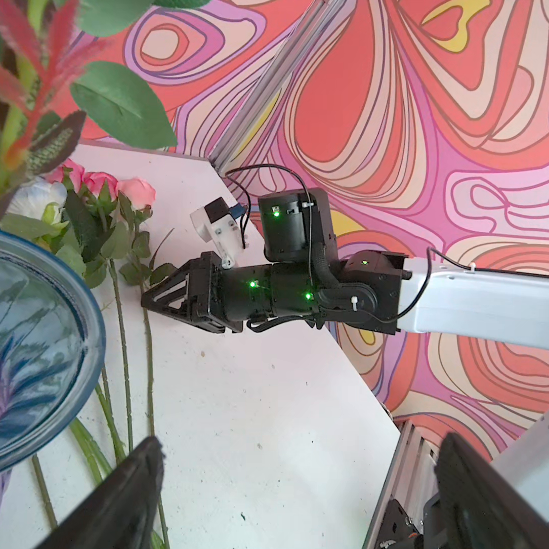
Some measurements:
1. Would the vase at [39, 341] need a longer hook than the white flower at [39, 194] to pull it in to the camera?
no
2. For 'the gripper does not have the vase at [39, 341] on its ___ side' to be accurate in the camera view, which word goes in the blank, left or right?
right
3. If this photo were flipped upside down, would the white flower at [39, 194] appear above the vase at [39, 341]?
no
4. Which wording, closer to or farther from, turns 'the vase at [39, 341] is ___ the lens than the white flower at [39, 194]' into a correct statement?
closer to
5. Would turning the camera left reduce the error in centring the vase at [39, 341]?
yes
